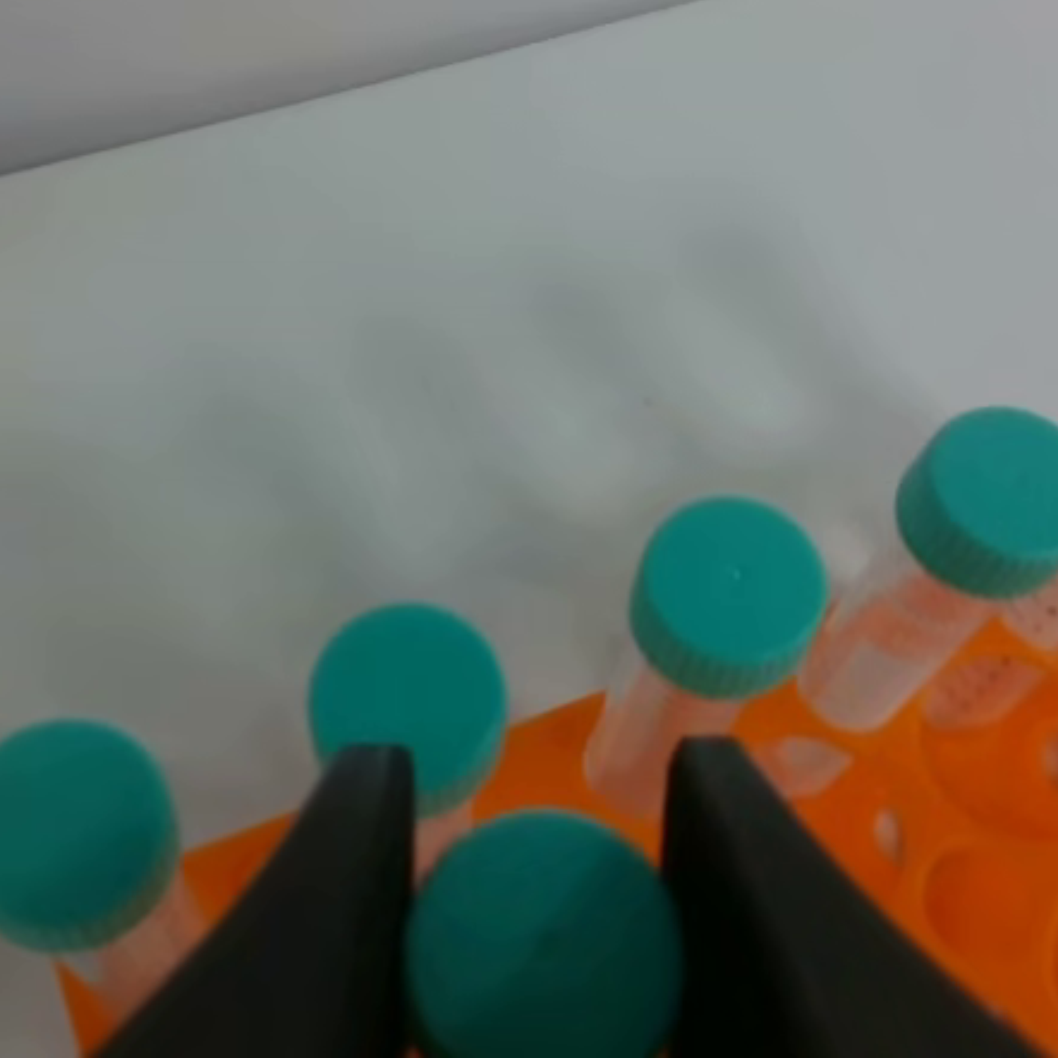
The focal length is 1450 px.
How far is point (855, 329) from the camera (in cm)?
35.9
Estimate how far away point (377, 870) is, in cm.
9.8
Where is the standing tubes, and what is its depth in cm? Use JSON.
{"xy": [728, 604], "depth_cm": 17.8}
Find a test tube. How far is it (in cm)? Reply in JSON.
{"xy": [539, 946], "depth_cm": 10.1}
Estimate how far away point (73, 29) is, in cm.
34.5
